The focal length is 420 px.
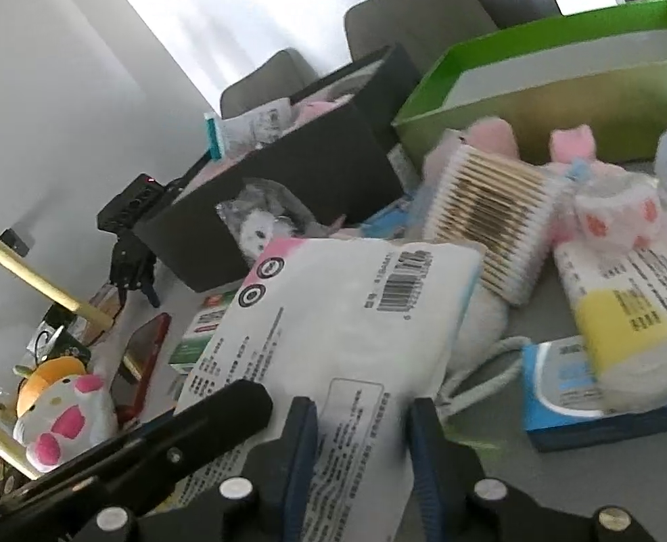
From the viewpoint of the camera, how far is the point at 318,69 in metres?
1.249

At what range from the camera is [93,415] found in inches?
13.73

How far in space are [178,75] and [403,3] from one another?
2.910 feet

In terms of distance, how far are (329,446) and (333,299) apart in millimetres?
56

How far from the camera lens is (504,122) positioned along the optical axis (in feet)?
0.813

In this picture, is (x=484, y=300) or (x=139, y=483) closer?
(x=139, y=483)

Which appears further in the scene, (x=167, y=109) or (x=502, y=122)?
(x=167, y=109)

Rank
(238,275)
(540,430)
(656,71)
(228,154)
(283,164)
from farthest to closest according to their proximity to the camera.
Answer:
1. (228,154)
2. (238,275)
3. (283,164)
4. (656,71)
5. (540,430)

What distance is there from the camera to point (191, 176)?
54.0 centimetres

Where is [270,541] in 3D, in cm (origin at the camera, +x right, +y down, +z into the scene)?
(-1.2, 4.9, 6.3)

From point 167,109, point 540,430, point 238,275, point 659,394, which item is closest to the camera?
point 659,394

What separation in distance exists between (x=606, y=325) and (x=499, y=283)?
0.084 meters

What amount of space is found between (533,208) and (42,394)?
529 mm

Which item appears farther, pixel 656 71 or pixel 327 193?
pixel 327 193

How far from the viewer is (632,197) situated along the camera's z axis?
0.138 metres

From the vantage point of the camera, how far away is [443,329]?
0.136 m

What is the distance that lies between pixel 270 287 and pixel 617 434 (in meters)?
0.155

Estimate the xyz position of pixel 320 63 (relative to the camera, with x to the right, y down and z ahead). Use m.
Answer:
(-0.052, -0.677, 1.232)

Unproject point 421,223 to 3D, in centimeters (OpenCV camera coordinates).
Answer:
(5.2, -2.9, 24.2)

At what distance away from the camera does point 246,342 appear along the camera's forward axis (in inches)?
6.31

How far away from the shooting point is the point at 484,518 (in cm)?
6.6

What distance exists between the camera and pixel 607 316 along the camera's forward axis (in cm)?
12.1

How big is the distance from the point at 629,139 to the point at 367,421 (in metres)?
0.247
